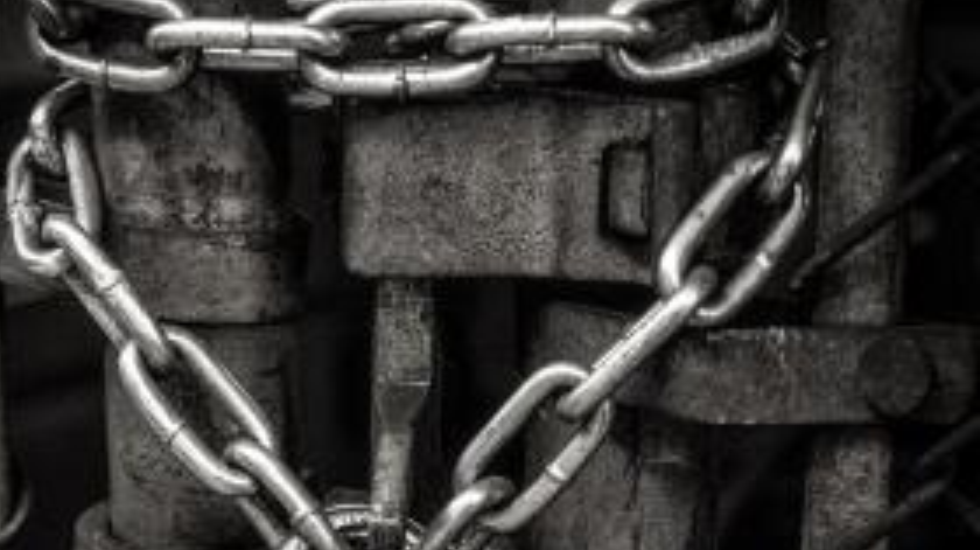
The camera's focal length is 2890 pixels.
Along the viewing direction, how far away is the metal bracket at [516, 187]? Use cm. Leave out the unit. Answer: 62.4
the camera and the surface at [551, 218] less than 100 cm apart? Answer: Yes
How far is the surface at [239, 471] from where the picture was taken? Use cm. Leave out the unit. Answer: 61.9
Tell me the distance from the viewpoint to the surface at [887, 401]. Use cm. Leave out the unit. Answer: 61.9
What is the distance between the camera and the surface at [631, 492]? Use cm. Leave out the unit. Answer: 65.1
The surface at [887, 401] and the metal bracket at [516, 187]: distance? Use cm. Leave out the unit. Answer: 9.2
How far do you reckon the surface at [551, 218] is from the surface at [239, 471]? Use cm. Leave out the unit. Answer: 8.7
